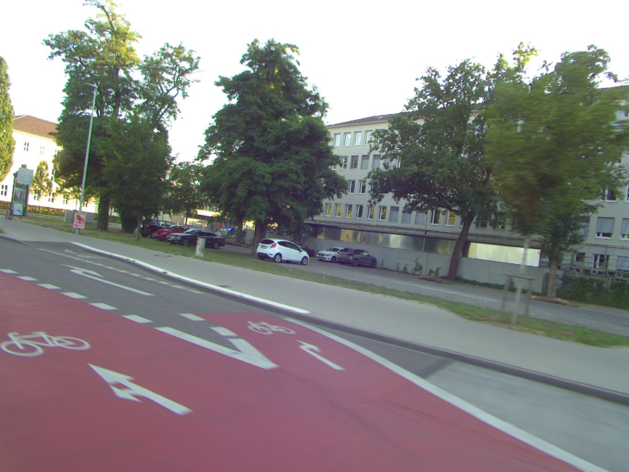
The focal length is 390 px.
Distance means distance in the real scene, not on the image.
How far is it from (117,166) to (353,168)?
34.0m

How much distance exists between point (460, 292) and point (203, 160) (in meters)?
35.2

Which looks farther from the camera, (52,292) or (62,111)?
(62,111)

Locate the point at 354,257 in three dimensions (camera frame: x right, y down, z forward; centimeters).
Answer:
(357, 187, 3429)

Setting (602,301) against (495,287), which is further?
(495,287)

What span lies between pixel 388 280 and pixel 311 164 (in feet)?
30.2

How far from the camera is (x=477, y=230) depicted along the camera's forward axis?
4112cm

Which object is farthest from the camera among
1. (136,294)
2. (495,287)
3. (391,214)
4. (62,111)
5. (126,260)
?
(391,214)

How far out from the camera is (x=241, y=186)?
2469 centimetres

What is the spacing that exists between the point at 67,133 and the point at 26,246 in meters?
16.6

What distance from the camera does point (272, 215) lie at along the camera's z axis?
92.0 feet

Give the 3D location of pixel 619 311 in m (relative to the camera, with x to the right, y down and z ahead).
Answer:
(18.91, 4.50, 23.26)

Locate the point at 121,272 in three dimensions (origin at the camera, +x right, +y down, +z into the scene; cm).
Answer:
(-570, 106, 1168)

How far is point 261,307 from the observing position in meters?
9.14

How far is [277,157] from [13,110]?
55.4 meters

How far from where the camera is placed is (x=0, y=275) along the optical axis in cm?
826

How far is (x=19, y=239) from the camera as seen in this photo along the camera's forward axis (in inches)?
671

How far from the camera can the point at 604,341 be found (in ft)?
29.7

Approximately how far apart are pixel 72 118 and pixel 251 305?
3163 centimetres

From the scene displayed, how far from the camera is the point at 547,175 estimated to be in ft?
30.0

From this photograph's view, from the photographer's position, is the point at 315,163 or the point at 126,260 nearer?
the point at 126,260

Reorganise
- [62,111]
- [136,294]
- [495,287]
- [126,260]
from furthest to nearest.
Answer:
[62,111] > [495,287] > [126,260] > [136,294]

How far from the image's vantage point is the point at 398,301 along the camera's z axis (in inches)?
455
